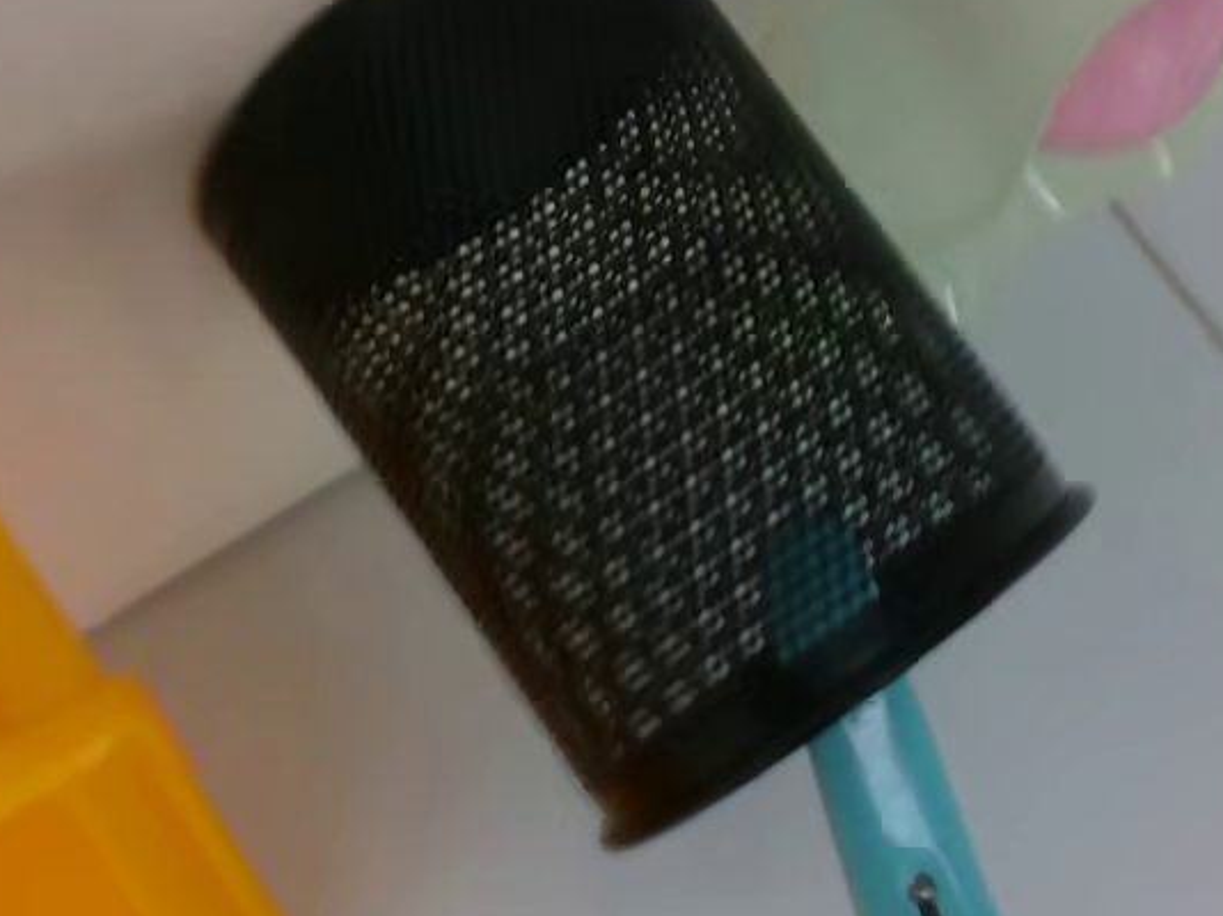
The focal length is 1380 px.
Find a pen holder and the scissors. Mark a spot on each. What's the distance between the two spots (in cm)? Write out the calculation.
Pen holder: at (653, 447), depth ≈ 15.9 cm
Scissors: at (898, 809), depth ≈ 17.2 cm
Gap across the image ≈ 5.4 cm
Depth gap = 17.2 − 15.9 = 1.3 cm
Total distance = √(gap across the image² + depth gap²) = √(5.4² + 1.3²) = 5.6 cm
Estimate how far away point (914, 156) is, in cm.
22.7
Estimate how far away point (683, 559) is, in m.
0.159
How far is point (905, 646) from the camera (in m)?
0.156
